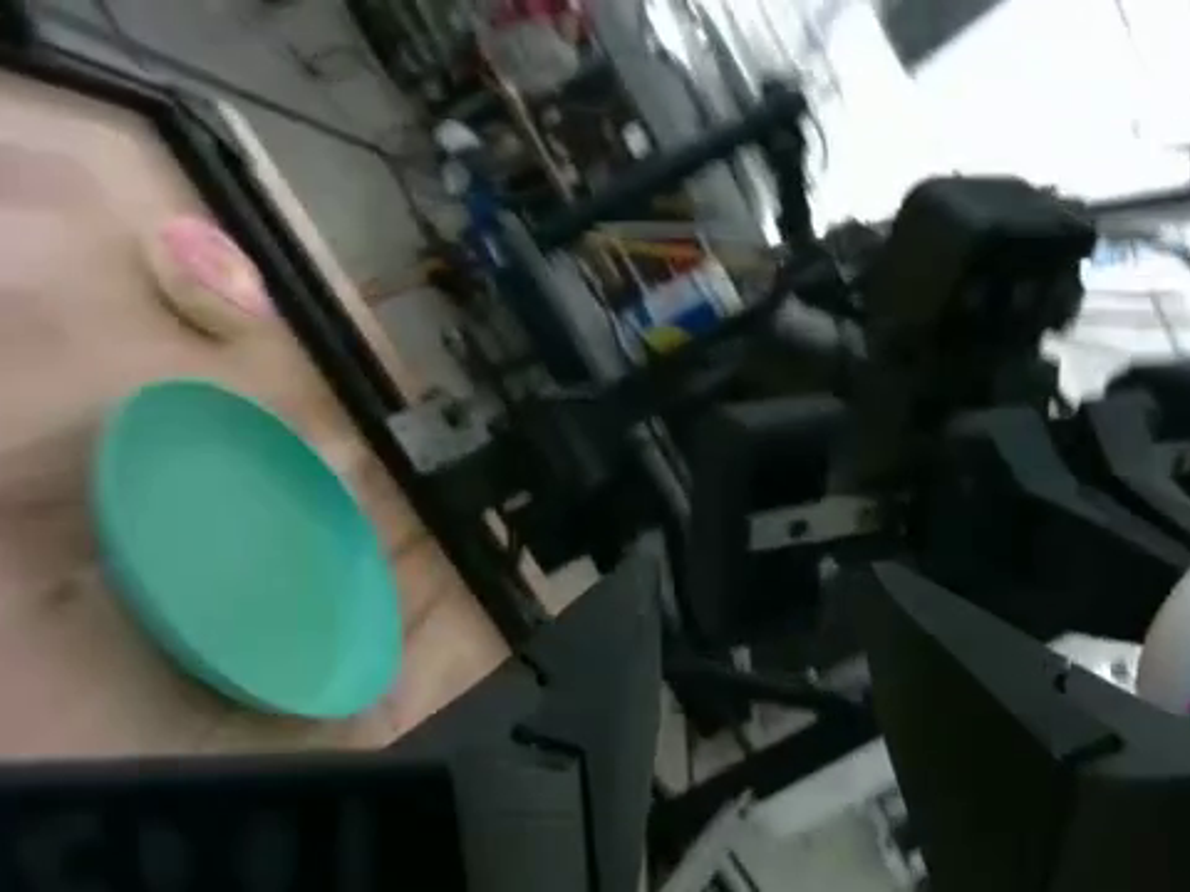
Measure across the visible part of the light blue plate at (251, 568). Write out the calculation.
Physical span: about 18.8 cm
Edge pixels: (108, 419), (382, 693)
Span in pixels = sqrt((382 - 108)^2 + (693 - 419)^2) = 387 px
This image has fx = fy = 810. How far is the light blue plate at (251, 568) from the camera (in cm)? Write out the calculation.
Distance from the camera = focal length * physical span / span in pixels = 810 * 18.8 / 387 = 39.3 cm
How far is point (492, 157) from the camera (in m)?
3.532
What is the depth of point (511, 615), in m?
0.677
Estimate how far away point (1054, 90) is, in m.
2.792
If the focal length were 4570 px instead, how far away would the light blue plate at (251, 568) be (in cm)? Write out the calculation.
Distance from the camera = focal length * physical span / span in pixels = 4570 * 18.8 / 387 = 222.0 cm
